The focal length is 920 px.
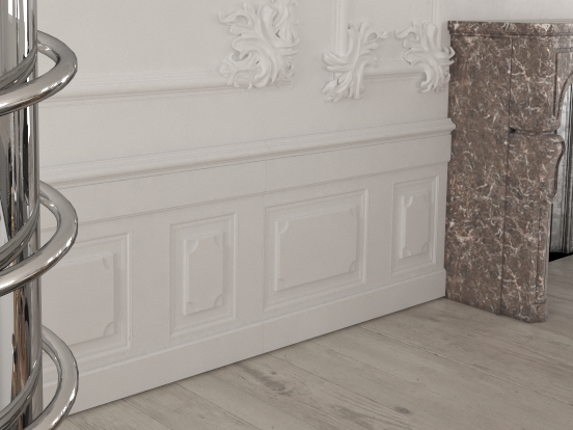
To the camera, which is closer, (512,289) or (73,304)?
(73,304)

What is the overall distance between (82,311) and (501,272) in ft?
6.28

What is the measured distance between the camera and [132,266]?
9.98 ft

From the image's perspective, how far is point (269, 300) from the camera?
3530 millimetres

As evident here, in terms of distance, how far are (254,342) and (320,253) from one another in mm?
439

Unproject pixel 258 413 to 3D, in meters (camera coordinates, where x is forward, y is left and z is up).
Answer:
(3.05, 0.09, -0.64)

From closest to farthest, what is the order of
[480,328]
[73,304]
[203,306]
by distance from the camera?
[73,304] < [203,306] < [480,328]

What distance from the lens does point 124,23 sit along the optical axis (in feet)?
9.35

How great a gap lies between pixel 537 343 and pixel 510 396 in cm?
56

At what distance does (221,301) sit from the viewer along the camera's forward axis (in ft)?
11.0

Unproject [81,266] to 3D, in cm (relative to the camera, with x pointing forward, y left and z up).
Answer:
(289, 65, -16)

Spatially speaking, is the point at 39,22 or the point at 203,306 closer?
the point at 39,22

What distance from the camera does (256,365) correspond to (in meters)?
3.44

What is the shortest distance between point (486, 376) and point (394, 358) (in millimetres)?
333

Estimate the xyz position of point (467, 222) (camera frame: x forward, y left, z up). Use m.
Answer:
(4.11, -0.79, -0.03)

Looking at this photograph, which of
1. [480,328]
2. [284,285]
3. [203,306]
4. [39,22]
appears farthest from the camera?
[480,328]

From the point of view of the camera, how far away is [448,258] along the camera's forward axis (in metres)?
4.22

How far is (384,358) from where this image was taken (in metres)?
3.55

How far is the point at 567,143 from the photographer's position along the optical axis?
4967 mm

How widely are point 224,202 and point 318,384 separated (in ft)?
2.33

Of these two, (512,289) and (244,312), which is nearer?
(244,312)

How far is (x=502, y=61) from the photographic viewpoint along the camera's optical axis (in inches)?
152

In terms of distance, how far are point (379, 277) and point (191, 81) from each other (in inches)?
52.9
